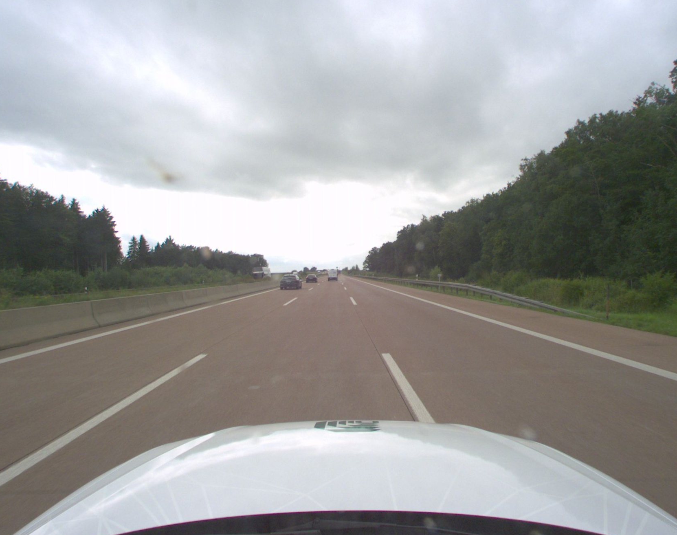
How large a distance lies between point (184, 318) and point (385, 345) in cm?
851

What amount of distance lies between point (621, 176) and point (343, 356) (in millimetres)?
59656

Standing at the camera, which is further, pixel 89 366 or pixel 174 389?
pixel 89 366

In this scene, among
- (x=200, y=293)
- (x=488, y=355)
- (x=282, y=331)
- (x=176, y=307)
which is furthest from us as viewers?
(x=200, y=293)

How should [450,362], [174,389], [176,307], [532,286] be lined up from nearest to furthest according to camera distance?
[174,389] < [450,362] < [176,307] < [532,286]

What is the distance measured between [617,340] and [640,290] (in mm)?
18126

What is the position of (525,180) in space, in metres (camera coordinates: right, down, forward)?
(32.29, -14.74, 67.89)

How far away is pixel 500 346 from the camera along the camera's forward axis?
26.3 feet

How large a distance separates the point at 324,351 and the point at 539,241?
51.3 meters

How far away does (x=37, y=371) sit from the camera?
6.50 m

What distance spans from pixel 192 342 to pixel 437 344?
5.45 metres

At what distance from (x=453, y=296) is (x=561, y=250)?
33594mm

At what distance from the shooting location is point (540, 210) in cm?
5848

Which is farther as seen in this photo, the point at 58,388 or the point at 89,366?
the point at 89,366

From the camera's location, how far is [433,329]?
34.4 feet

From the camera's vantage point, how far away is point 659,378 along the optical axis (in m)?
5.47

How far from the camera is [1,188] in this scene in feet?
242

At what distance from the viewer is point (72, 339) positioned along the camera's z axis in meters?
9.76

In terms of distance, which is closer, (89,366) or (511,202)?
(89,366)

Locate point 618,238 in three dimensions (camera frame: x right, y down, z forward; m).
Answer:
(31.50, -3.14, 44.20)

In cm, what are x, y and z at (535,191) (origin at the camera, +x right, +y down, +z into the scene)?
(3213, -1212, 6414)

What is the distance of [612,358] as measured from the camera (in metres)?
6.78

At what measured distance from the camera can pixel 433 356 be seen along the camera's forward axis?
7.03m
